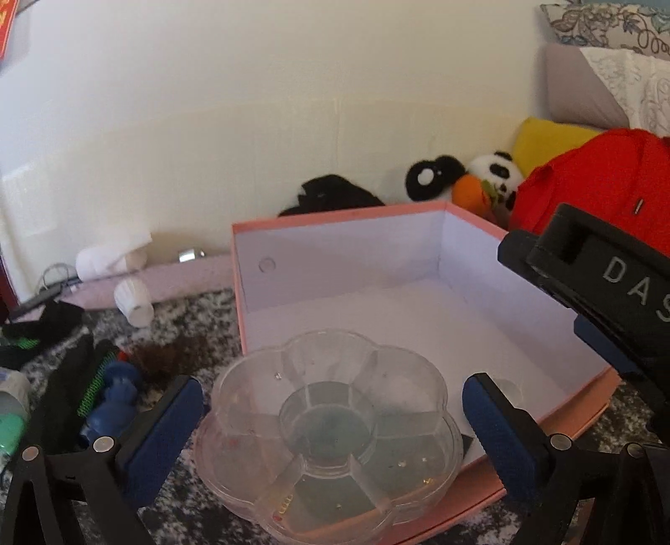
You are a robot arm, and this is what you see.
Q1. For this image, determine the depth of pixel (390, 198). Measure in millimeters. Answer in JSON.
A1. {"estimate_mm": 690}

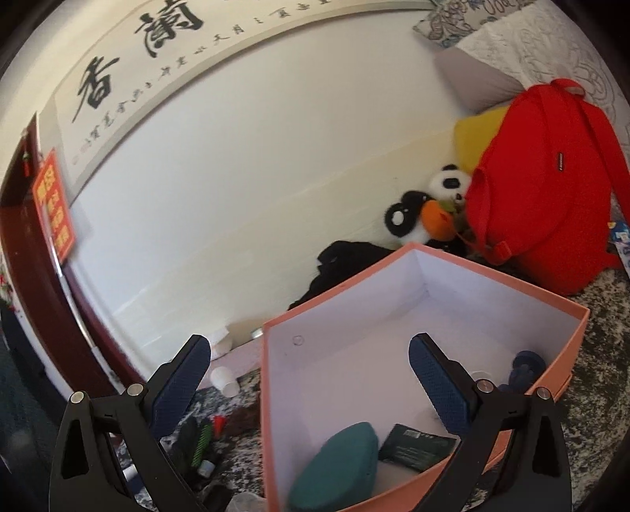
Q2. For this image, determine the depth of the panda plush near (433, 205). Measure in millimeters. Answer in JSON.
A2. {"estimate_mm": 491}

